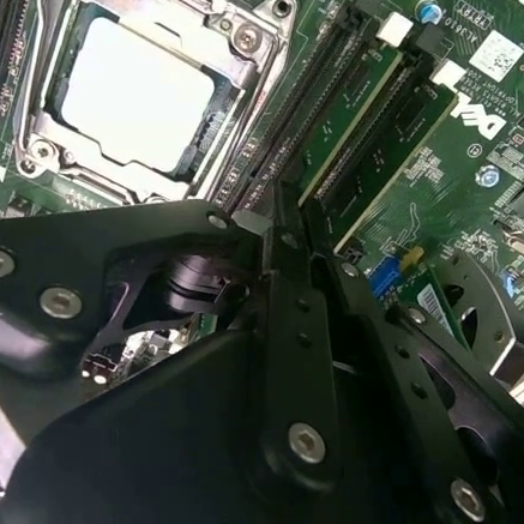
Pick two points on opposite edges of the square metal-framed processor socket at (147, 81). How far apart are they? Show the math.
Physical size ≈ 7.1 cm
Opposite edges: (45, 53), (256, 112)
Size in the image = √((256 − 45)² + (112 − 53)²) = 219 px
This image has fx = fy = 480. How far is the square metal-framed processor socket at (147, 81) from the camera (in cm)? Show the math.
Distance from the camera = focal length × physical size / size in the image = 480 × 7.1 / 219 = 15.6 cm
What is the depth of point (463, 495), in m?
0.066
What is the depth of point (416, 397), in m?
0.083
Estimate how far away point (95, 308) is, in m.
0.075
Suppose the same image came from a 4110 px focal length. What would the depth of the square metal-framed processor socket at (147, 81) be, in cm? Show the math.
Distance from the camera = focal length × physical size / size in the image = 4110 × 7.1 / 219 = 133.2 cm
